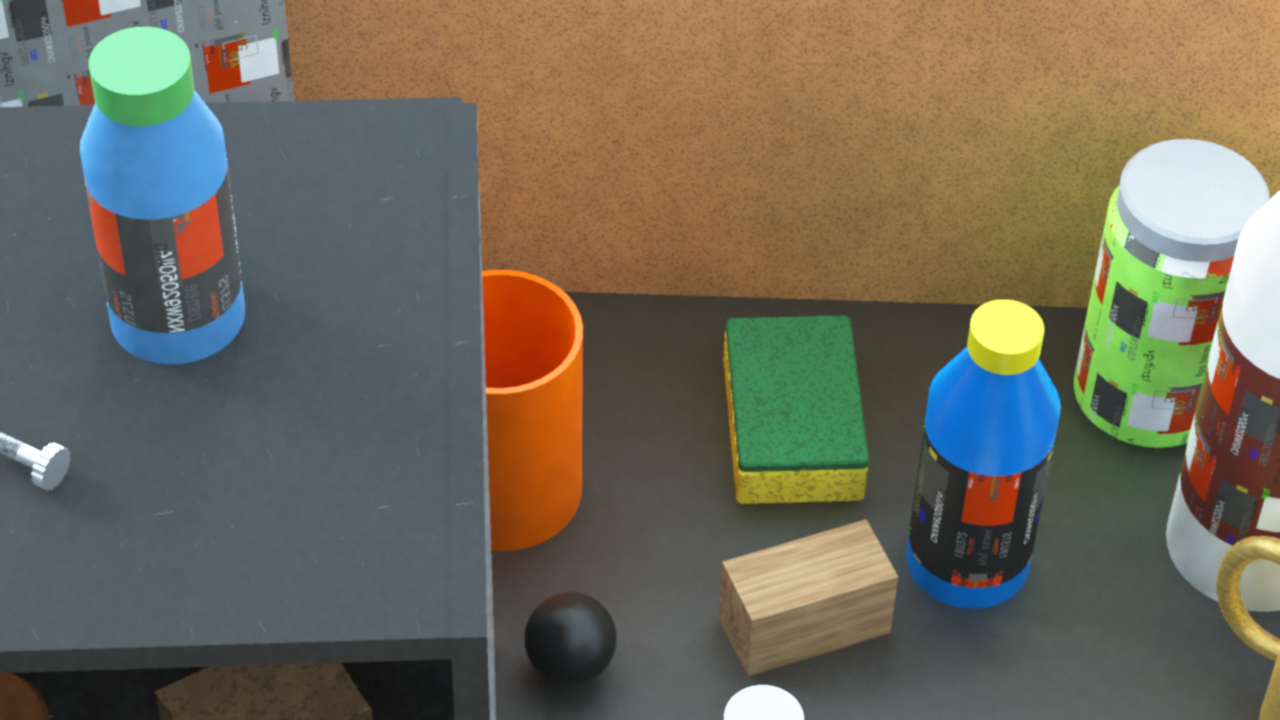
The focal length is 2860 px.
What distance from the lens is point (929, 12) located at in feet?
4.11

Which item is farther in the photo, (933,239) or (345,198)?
(933,239)

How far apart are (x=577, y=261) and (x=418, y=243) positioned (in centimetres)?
41.5

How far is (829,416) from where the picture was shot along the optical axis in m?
1.30

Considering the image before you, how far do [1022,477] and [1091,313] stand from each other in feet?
0.43

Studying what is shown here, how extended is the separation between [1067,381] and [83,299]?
56.8 cm

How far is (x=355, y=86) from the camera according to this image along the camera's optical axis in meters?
1.29

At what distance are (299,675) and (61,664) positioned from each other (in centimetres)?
34.0

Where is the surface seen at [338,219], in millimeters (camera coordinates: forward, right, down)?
(970, -102, -48)

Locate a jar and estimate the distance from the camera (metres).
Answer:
(1162, 287), 1.248 metres

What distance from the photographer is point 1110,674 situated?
49.04 inches

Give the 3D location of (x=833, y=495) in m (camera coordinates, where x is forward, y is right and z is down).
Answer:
(1.301, 0.088, 0.062)

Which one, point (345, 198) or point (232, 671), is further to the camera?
point (232, 671)

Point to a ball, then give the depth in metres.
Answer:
(570, 638), 1.209 metres

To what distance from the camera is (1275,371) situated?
1160 millimetres

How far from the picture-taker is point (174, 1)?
1.16m

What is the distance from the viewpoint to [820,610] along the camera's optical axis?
122.4cm

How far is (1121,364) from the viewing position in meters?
1.29
